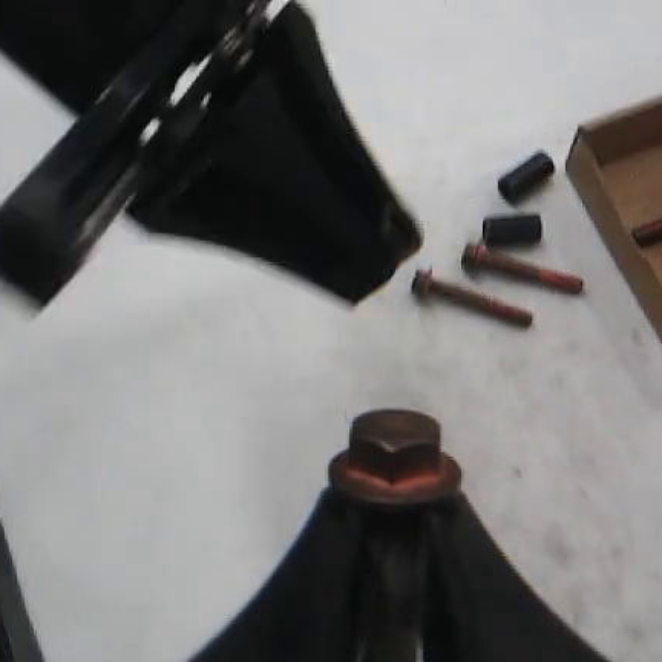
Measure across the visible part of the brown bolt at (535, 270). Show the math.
Real span ≈ 7.4 cm
Edge pixels: (462, 254), (583, 282)
Apparent span = √((583 - 462)² + (282 - 254)²) = 124 px
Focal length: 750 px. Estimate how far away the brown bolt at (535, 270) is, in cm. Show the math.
Depth = focal length · real span / apparent span = 750 · 7.4 / 124 = 44.8 cm
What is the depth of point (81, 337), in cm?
43.2
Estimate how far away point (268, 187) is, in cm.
19.8
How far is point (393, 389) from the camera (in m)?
0.426
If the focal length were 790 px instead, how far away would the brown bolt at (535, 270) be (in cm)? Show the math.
Depth = focal length · real span / apparent span = 790 · 7.4 / 124 = 47.1 cm
